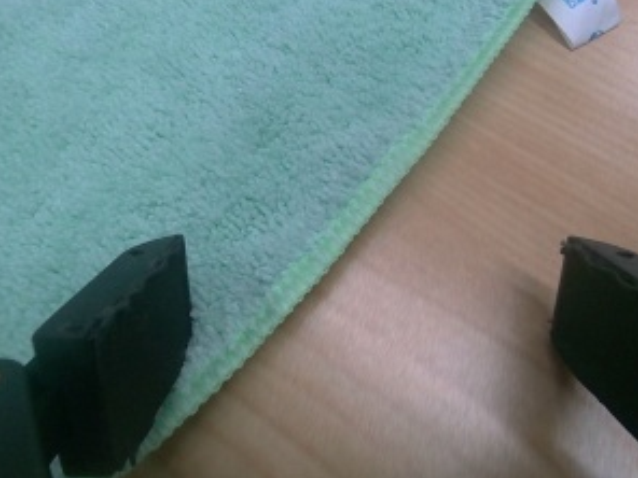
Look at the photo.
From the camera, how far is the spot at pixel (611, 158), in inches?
4.7
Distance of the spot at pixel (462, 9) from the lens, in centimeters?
12.7
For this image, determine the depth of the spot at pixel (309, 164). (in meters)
0.104
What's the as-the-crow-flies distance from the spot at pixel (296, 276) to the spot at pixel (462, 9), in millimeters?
90
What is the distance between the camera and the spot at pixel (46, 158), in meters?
0.109
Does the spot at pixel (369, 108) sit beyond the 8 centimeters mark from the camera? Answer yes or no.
yes
